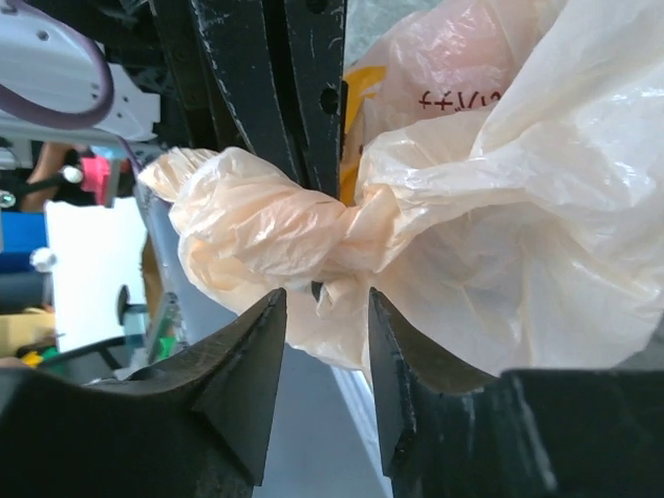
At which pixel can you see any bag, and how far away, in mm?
column 521, row 239, 166 millimetres

